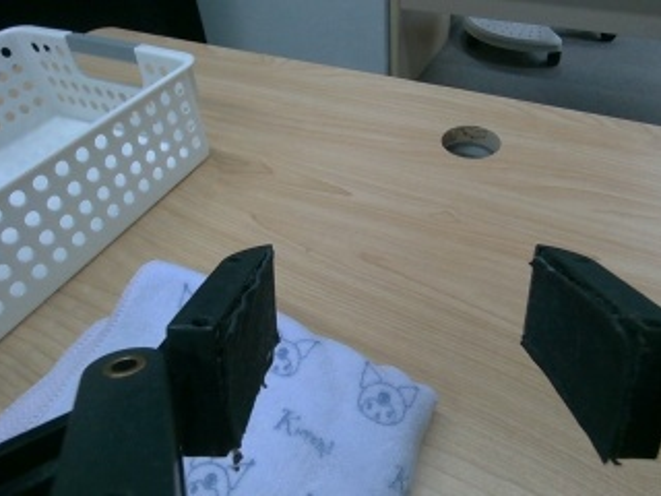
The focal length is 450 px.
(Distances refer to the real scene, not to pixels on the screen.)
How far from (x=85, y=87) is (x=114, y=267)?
20.3 centimetres

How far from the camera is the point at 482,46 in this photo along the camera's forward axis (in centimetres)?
176.9

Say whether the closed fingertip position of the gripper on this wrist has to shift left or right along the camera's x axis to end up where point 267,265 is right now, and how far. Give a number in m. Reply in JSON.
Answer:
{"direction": "left", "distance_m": 0.030}

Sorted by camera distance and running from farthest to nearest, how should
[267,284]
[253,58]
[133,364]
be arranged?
[253,58] → [267,284] → [133,364]

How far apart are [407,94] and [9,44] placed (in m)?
0.358

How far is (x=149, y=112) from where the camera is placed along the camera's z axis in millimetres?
317

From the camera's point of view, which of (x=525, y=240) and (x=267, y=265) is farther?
(x=525, y=240)

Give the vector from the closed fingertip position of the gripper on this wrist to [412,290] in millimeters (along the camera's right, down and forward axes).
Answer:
(33, 19, 160)

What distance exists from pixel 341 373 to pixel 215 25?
1.674 m

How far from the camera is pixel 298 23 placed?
4.828 ft

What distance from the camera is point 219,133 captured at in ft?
1.365

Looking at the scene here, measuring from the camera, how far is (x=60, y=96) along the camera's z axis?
1.449ft

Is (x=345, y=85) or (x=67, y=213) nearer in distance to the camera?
(x=67, y=213)

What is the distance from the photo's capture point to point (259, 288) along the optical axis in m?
0.089

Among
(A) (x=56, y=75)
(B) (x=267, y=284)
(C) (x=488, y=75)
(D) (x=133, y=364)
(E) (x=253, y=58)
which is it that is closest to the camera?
(D) (x=133, y=364)

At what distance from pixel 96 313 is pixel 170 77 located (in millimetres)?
166

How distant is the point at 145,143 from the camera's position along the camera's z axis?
323 millimetres

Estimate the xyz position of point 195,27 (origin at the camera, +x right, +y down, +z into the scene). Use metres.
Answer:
(-0.430, -0.704, 1.463)

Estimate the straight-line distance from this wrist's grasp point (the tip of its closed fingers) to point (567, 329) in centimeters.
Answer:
4.2

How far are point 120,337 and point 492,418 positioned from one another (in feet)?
0.614

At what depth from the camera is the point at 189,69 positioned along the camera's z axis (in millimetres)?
332

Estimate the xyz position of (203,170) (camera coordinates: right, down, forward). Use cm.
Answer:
(-10.4, -6.4, 37.9)

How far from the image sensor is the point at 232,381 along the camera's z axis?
73 mm

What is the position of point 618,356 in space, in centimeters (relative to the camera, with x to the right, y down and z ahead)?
(4.5, 1.7, 6.6)

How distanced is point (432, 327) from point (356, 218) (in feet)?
0.339

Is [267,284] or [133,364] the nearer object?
[133,364]

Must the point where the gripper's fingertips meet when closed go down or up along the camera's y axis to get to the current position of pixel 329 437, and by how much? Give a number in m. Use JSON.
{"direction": "down", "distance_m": 0.073}
